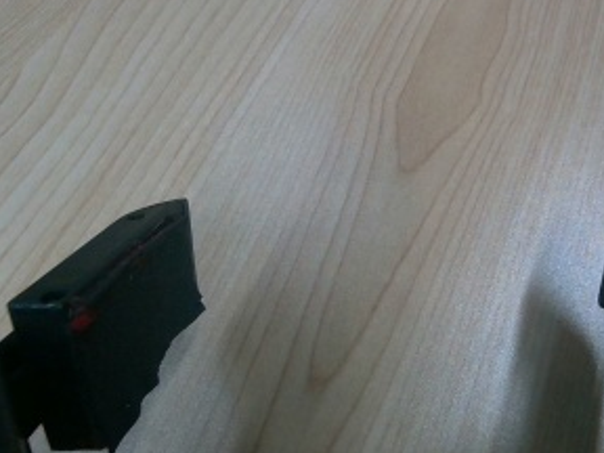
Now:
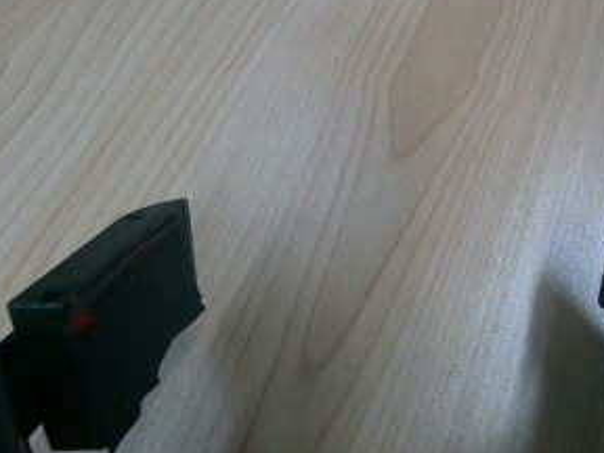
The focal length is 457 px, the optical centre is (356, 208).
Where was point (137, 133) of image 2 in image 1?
[147, 145]
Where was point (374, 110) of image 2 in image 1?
[381, 125]
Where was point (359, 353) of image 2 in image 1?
[366, 367]
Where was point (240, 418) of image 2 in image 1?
[248, 431]
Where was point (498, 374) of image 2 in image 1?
[502, 390]
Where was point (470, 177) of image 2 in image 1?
[476, 193]
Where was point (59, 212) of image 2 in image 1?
[70, 224]
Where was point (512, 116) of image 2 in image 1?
[517, 133]
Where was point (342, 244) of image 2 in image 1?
[349, 259]
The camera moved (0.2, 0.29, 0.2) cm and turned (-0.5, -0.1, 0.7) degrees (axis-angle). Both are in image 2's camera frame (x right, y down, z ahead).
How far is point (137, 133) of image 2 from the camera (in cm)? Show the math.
In image 1: (147, 145)
Lens distortion: small
Without the rotation = (147, 145) rotated by (0.5, 0.1, -0.7) degrees = (147, 144)
Disparity in y = 144 − 133 = 11 px
Pixels from centre = 144 − 208 = -64 px
Depth = (focal length × move down − pixels from centre × move ahead) ÷ disparity = (457 × 0.29 − (-64) × 0.2) ÷ 11 = (132.53 − (-12.8)) ÷ 11 = 145.33 ÷ 11 = 13.2 cm
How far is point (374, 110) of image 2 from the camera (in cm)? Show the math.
In image 1: (381, 125)
Lens distortion: small
Without the rotation = (381, 125) rotated by (0.5, 0.1, -0.7) degrees = (381, 121)
Disparity in y = 121 − 110 = 11 px
Pixels from centre = 121 − 208 = -87 px
Depth = (focal length × move down − pixels from centre × move ahead) ÷ disparity = (457 × 0.29 − (-87) × 0.2) ÷ 11 = (132.53 − (-17.4)) ÷ 11 = 149.93 ÷ 11 = 13.6 cm
